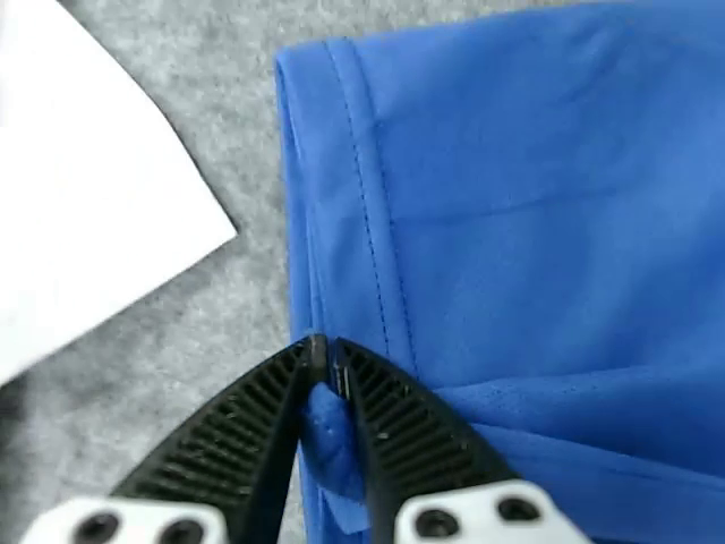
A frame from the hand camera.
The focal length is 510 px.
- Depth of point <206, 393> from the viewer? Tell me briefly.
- It's about 13.1 centimetres away.
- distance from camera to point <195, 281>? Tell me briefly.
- 13.1 centimetres.
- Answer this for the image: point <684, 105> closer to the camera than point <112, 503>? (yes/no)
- No.
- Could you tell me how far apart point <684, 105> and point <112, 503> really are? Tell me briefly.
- Approximately 14.0 centimetres.
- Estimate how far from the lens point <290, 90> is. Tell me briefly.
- I'd say 11.6 centimetres.
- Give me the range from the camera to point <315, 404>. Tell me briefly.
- It's roughly 11.2 centimetres from the lens.
